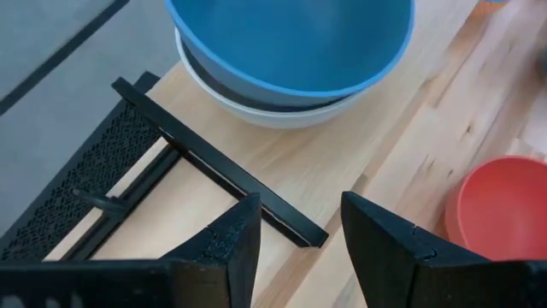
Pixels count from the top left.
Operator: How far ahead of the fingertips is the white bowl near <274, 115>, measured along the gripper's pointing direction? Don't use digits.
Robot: eight centimetres
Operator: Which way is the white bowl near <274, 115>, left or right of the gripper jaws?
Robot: left
